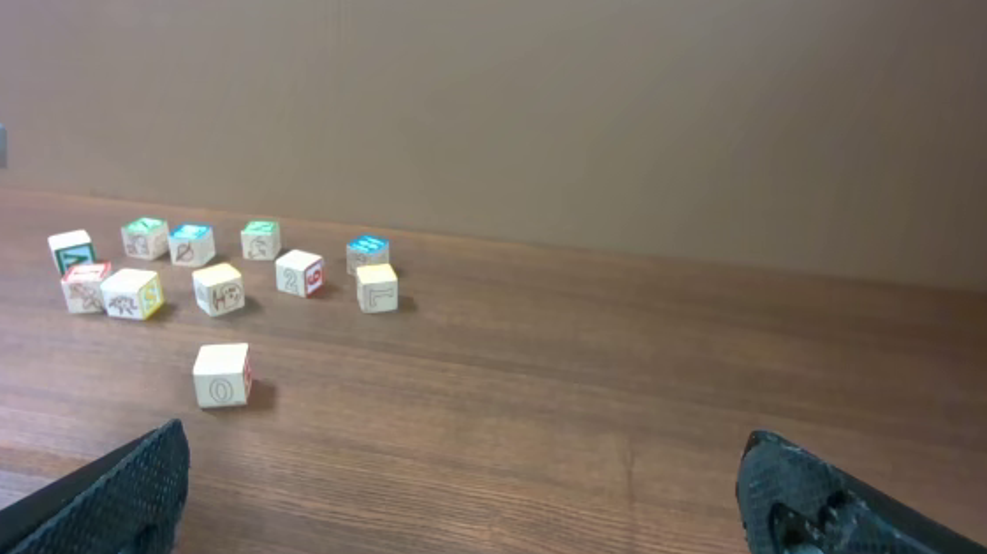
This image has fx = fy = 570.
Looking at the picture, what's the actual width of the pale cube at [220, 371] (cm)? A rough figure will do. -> around 3 cm
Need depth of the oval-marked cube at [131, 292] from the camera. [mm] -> around 446 mm
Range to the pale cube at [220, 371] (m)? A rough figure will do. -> around 0.36 m
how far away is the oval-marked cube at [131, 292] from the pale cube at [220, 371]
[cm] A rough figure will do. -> around 15 cm
